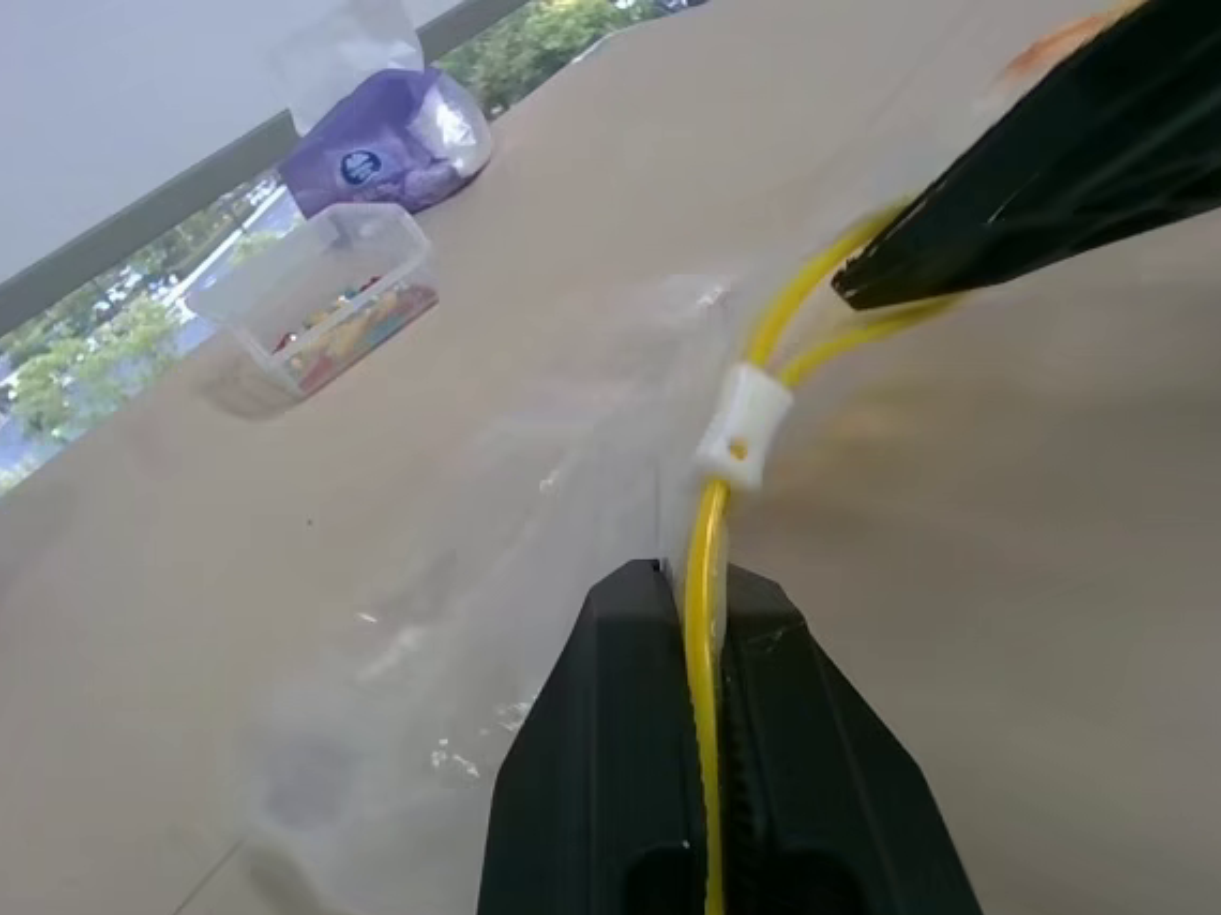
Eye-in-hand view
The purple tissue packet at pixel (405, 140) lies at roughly 41.7cm from the camera.
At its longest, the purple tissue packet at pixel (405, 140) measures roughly 10.3cm.
